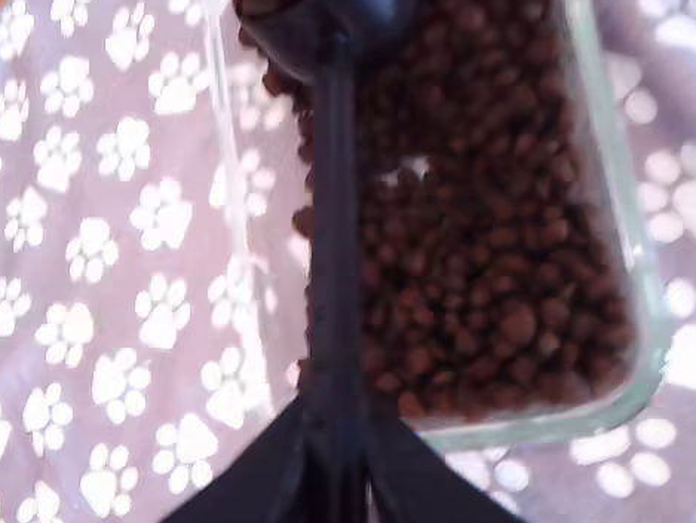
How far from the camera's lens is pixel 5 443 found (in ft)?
1.08

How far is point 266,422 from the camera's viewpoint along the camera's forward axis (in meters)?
0.27

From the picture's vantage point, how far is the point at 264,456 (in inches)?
3.92

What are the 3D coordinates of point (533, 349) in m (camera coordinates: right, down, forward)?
(0.051, 0.024, 0.187)

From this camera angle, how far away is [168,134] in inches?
12.28

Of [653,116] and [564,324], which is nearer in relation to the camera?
[564,324]

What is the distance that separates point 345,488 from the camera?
0.325ft

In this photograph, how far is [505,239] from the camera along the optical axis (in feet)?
0.68

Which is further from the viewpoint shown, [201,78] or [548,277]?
[201,78]

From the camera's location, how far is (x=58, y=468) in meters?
0.31

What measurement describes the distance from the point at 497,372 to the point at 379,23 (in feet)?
0.32

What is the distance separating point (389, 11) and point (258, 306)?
0.15m

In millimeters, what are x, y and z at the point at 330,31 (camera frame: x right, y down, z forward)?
(-4, -55, 162)

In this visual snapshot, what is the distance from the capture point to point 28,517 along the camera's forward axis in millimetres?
316

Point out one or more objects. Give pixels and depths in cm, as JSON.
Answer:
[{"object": "black spoon", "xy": [331, 180], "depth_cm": 13.3}]

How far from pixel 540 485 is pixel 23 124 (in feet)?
1.00

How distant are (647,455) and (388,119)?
0.450ft

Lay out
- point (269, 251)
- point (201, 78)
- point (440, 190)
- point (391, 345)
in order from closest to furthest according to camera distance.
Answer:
point (391, 345) → point (440, 190) → point (269, 251) → point (201, 78)
